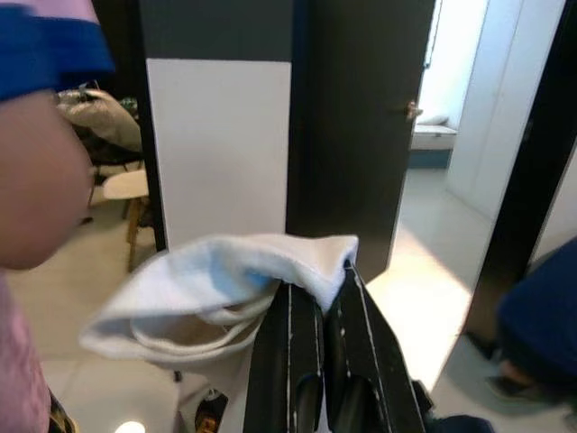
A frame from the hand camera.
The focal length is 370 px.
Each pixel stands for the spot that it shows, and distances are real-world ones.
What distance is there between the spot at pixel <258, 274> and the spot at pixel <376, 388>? 3.9 centimetres.
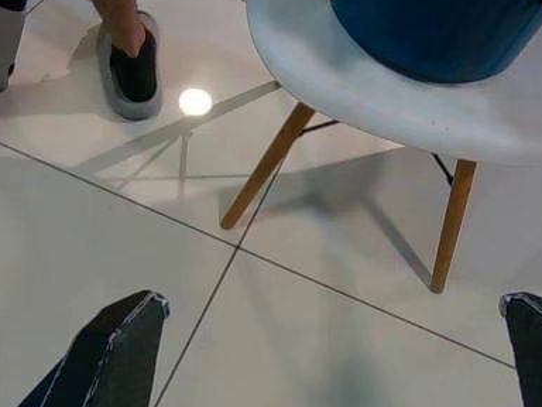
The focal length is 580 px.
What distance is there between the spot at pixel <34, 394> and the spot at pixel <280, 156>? 73.4 centimetres.
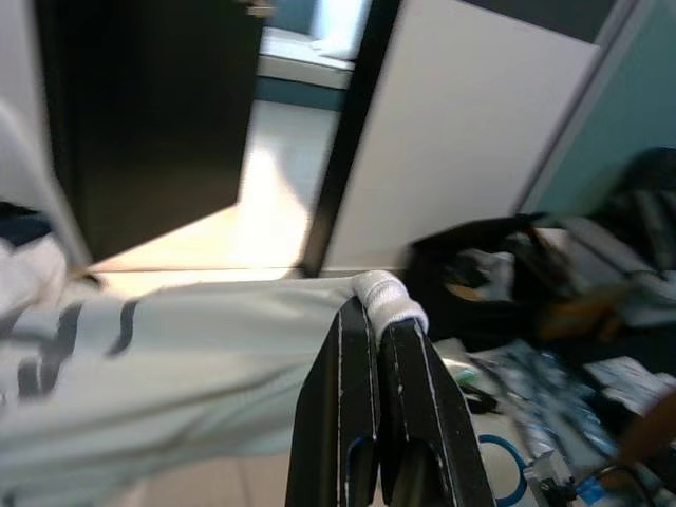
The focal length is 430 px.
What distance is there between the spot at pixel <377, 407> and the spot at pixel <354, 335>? 1.8 centimetres.
